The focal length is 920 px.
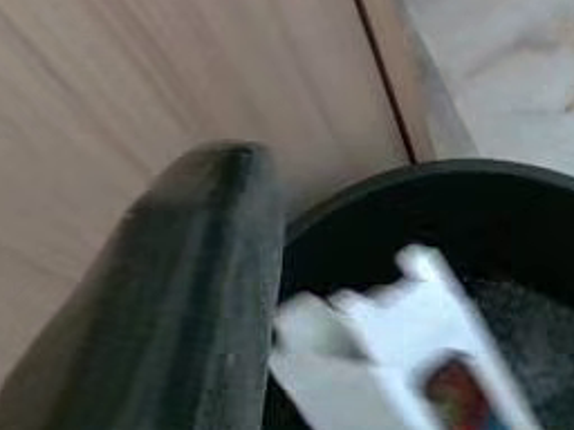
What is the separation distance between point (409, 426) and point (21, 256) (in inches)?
8.19

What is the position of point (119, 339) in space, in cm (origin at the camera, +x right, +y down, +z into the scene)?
(-1.1, 0.8, 6.6)

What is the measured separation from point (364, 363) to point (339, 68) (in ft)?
0.525

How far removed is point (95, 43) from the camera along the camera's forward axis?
0.379 metres

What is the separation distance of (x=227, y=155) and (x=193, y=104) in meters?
0.363

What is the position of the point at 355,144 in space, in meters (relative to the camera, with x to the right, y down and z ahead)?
(0.043, -0.045, 0.569)

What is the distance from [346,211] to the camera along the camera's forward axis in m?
0.506

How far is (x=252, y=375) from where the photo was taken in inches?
3.24

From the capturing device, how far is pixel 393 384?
459 millimetres

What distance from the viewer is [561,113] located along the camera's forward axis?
2.636 feet

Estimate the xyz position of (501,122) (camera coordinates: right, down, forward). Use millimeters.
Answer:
(195, -85, 816)

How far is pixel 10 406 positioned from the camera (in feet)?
0.217

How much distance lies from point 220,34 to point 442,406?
0.724ft

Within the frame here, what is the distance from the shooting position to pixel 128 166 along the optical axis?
0.455 meters

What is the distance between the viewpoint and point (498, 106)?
2.696 feet

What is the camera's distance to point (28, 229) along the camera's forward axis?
0.445m
